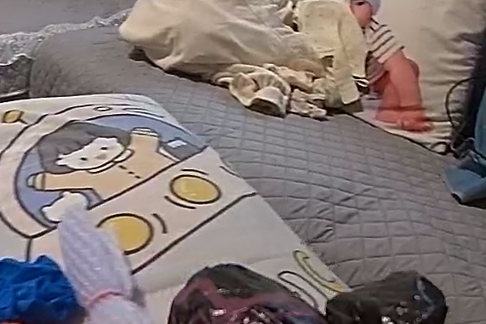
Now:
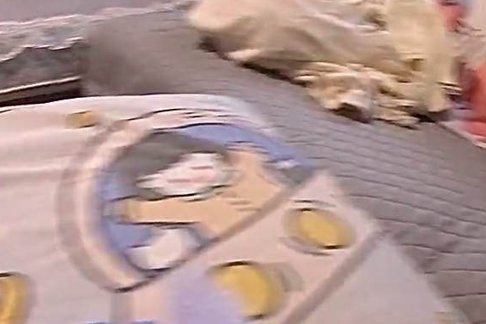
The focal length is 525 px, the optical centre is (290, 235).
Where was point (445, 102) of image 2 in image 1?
[357, 94]
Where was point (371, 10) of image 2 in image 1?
[287, 14]
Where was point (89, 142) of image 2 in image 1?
[17, 133]
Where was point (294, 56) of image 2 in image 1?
[215, 60]
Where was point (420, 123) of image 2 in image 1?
[333, 115]
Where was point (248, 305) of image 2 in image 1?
[129, 244]
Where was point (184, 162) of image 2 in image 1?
[91, 145]
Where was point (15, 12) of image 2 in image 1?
out of view
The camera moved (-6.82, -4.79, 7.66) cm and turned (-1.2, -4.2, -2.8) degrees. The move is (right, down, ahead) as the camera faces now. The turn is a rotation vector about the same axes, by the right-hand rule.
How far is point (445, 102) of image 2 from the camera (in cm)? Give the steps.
In image 1: (357, 94)
Lens distortion: too large to triangulate
Estimated depth ≈ 94.8 cm
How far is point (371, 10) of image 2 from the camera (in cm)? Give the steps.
In image 1: (287, 14)
Lens distortion: too large to triangulate
Estimated depth ≈ 98.4 cm
